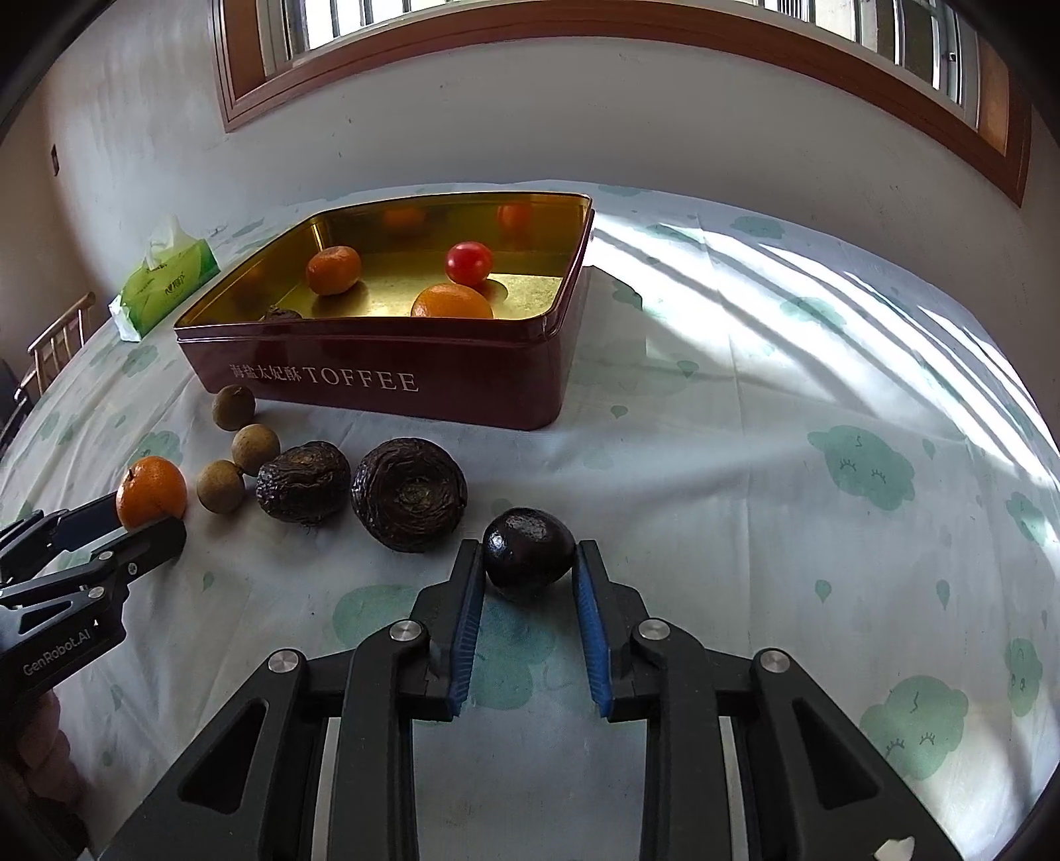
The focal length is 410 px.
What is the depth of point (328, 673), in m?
0.066
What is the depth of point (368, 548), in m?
0.135
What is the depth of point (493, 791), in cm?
8.3
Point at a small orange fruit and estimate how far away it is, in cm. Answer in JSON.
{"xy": [332, 270], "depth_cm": 24.2}
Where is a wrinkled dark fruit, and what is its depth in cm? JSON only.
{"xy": [410, 491], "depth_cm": 12.5}
